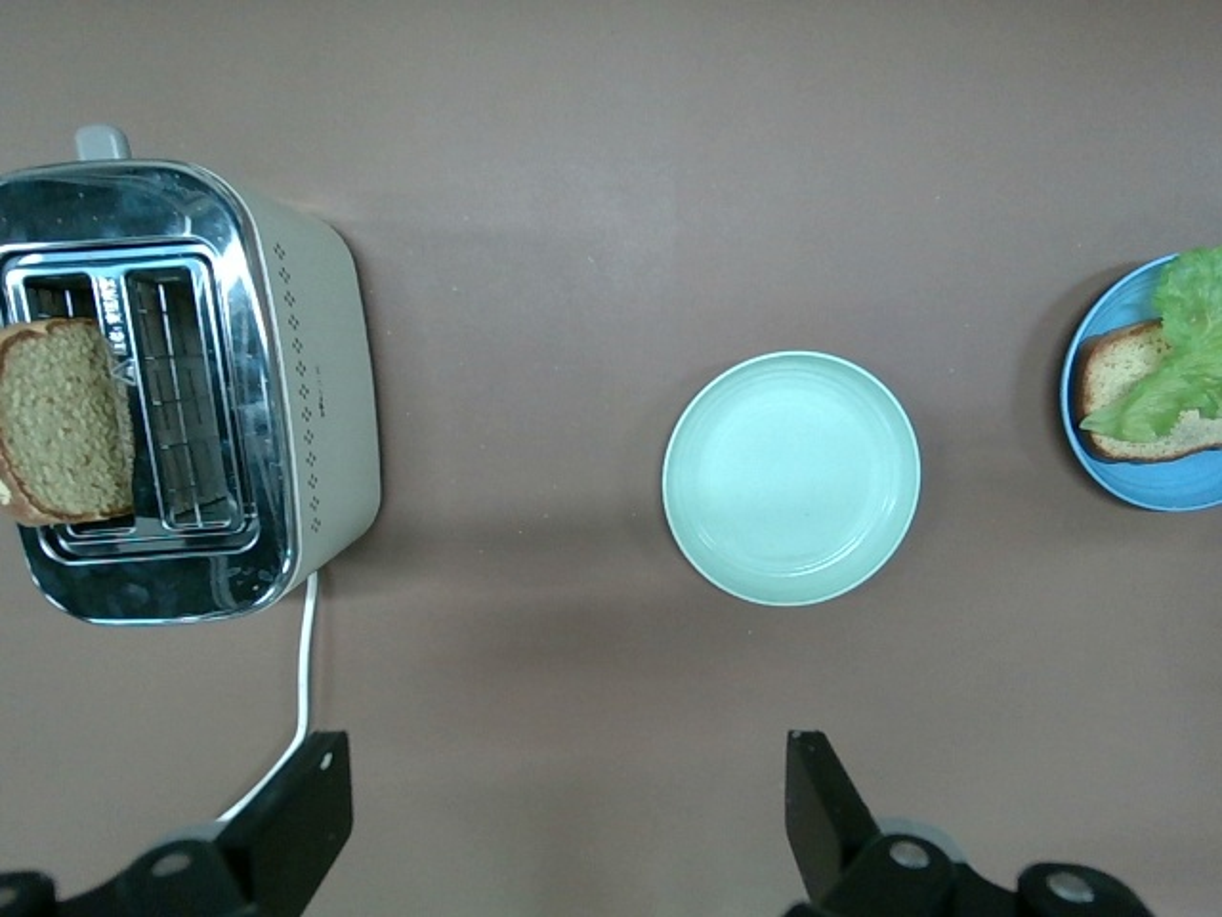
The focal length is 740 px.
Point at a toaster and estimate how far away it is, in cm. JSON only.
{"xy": [222, 297], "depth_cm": 38.4}
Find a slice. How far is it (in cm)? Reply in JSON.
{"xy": [65, 421], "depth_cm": 38.1}
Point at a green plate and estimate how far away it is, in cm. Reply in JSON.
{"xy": [791, 472], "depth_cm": 58.2}
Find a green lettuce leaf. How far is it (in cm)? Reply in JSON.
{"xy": [1186, 381], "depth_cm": 54.3}
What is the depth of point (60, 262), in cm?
37.8
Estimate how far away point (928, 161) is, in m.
0.552
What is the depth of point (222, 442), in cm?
39.5
